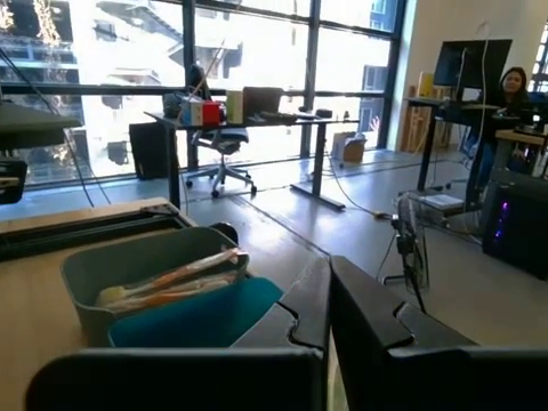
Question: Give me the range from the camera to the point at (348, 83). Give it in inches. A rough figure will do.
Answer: 187 inches from the camera.

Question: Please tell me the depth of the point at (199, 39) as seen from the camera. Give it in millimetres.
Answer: Roughly 3539 millimetres from the viewpoint.

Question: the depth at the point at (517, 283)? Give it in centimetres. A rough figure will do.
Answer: The point at (517, 283) sits about 218 centimetres away.

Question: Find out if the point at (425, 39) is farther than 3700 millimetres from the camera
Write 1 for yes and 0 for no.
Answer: 1

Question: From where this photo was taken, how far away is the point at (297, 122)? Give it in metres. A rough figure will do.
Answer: Somewhere near 2.66 metres.

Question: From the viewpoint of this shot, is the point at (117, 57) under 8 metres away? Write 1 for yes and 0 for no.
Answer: 1

